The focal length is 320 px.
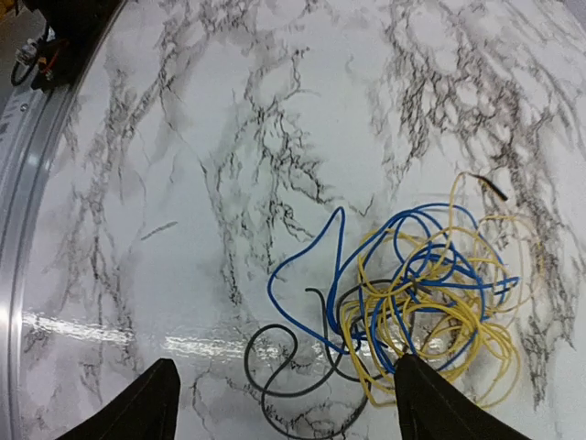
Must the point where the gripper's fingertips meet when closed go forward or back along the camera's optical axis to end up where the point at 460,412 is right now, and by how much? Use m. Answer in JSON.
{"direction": "back", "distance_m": 0.037}

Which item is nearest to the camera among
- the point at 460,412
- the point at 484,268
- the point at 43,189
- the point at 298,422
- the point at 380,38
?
the point at 460,412

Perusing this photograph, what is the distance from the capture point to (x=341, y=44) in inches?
9.93

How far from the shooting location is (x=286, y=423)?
15.6 centimetres

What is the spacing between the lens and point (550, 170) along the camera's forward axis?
0.20 m

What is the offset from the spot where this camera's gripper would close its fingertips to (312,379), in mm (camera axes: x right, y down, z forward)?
(14, 41, 71)

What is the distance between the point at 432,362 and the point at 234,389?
0.12 metres

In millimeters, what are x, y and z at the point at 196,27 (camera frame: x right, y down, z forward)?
(-90, -190, 270)

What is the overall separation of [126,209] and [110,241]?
2.6 centimetres

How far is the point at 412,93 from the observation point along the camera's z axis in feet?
0.76

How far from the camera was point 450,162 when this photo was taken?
0.21m

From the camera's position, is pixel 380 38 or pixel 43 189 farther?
pixel 380 38

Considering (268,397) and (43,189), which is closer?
(268,397)

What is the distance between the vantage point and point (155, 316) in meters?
0.18

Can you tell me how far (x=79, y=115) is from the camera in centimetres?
23.9

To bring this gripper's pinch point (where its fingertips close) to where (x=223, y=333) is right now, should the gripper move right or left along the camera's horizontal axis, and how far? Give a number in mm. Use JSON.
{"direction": "left", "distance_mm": 37}

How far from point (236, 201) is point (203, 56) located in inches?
5.88

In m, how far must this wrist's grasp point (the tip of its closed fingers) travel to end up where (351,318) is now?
0.09

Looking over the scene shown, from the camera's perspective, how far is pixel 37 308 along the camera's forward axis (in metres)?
0.18

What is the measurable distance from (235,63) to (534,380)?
34.0 centimetres

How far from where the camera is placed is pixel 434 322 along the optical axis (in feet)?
0.56

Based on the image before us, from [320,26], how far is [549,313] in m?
0.31

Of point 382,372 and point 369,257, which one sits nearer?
point 382,372

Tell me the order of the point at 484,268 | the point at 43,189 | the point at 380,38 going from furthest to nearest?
the point at 380,38 > the point at 43,189 > the point at 484,268

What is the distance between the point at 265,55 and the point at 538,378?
1.096ft

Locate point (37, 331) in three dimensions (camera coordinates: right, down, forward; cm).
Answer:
(-18.5, 8.5, 17.4)

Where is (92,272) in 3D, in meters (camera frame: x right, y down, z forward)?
(-0.133, 0.038, 0.189)
